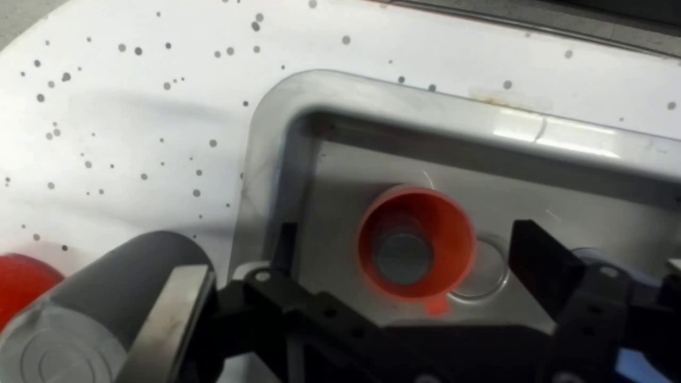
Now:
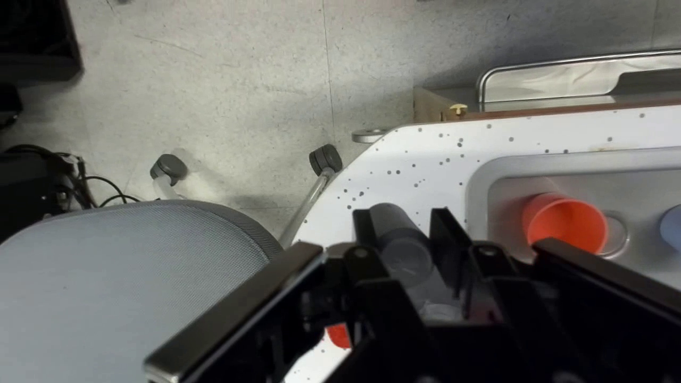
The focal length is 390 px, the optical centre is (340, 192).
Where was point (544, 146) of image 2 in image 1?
[398, 68]
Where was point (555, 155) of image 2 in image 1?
[414, 91]
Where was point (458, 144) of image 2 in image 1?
[254, 26]
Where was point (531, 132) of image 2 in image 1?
[382, 36]
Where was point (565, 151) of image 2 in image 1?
[431, 87]
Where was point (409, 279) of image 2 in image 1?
moved
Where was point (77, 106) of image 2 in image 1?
out of view
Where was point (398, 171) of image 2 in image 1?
[138, 50]
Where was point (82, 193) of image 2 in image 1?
out of view
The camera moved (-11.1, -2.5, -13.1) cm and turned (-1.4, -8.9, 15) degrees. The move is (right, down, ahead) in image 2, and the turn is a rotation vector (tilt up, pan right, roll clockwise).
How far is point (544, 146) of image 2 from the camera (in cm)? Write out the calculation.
In image 1: (398, 68)
Lens distortion: small
Corrected for the turn = (398, 68) rotated by (1.4, 8.9, -15) degrees = (425, 34)
Shift in x = 425 − 544 = -119 px
Pixels from centre = 425 − 340 = 85 px
Depth = (focal length × move right − pixels from centre × move ahead) / shift = (390 × (-11.1) − 85 × (-13.1)) / (-119) = (-4329 − (-1113.5)) / (-119) = -3215.5 / (-119) = 27.0 cm
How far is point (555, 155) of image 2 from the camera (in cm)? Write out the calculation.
In image 1: (414, 91)
Lens distortion: small
Corrected for the turn = (414, 91) rotated by (1.4, 8.9, -15) degrees = (447, 52)
Shift in x = 447 − 555 = -108 px
Pixels from centre = 447 − 340 = 107 px
Depth = (focal length × move right − pixels from centre × move ahead) / shift = (390 × (-11.1) − 107 × (-13.1)) / (-108) = (-4329 − (-1401.7)) / (-108) = -2927.3 / (-108) = 27.1 cm
